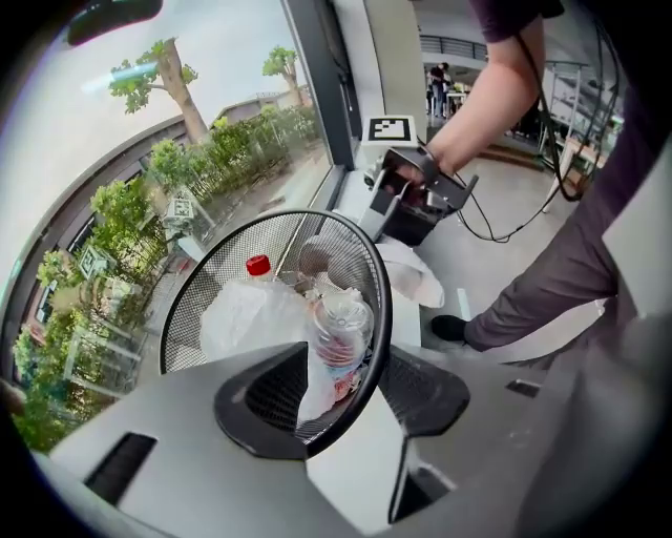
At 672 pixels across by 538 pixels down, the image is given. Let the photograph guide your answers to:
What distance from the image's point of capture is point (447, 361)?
6.5cm

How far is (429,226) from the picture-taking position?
18.4 cm

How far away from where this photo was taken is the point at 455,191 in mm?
143

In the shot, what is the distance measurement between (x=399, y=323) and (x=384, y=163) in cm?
29.6

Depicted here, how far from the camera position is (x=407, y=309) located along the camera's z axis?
12.94 inches

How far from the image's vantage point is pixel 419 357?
75 mm

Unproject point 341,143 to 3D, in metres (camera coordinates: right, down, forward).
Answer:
(0.009, -0.590, 0.641)

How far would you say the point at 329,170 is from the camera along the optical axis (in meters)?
0.717

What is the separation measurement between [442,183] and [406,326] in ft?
0.897

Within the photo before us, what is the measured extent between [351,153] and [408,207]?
2.325 feet

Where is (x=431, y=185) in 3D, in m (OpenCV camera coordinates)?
(0.097, -0.088, 0.145)

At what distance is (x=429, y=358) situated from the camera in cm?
7.2

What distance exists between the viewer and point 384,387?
9.6 cm

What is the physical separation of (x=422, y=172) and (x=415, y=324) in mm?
286

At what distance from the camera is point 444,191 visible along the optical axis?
14.4 centimetres

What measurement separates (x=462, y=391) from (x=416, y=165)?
0.596 ft

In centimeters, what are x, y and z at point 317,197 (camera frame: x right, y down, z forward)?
(-8.6, -27.4, 58.3)
